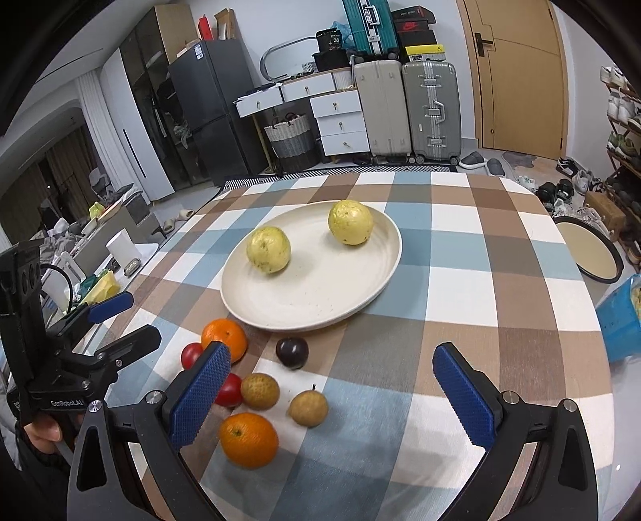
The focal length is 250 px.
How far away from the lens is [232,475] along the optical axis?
128 mm

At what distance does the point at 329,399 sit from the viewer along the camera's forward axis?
16.6cm

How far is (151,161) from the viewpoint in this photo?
2243 mm

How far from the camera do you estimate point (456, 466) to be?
10.7 cm

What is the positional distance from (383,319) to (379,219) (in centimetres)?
12.6

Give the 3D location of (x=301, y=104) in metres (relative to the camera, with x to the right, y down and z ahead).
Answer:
(-0.256, -1.432, 1.670)

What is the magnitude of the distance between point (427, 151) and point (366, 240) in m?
1.571

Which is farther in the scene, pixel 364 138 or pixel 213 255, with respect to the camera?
pixel 364 138

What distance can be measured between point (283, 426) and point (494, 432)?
149mm

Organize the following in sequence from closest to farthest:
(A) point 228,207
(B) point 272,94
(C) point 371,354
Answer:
(C) point 371,354
(A) point 228,207
(B) point 272,94

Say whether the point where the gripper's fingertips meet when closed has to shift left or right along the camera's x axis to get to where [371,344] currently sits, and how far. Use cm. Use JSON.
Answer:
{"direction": "right", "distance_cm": 3.1}

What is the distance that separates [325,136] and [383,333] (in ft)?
6.007

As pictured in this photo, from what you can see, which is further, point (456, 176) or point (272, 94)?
point (272, 94)

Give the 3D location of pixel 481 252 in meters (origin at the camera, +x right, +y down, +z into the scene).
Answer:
(0.162, -0.026, 0.231)

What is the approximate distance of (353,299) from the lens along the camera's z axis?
0.740ft

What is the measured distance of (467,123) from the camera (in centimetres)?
155.2

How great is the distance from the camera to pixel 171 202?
2.579 meters

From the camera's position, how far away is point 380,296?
225mm

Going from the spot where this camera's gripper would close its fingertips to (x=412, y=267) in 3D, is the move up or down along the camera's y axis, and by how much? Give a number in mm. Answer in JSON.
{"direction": "up", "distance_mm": 47}

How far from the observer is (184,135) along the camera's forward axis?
191.9cm

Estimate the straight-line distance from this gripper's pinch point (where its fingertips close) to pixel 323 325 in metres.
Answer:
0.060

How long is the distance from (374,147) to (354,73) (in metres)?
0.586

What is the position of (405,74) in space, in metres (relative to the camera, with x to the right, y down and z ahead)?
(0.464, -1.272, 1.103)

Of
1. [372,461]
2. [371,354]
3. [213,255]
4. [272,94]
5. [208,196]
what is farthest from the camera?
[208,196]

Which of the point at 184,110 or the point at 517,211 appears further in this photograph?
the point at 184,110

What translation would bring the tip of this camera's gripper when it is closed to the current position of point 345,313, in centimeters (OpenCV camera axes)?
(1.0, -0.9, 5.7)

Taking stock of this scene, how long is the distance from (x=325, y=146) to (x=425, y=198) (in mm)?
1661
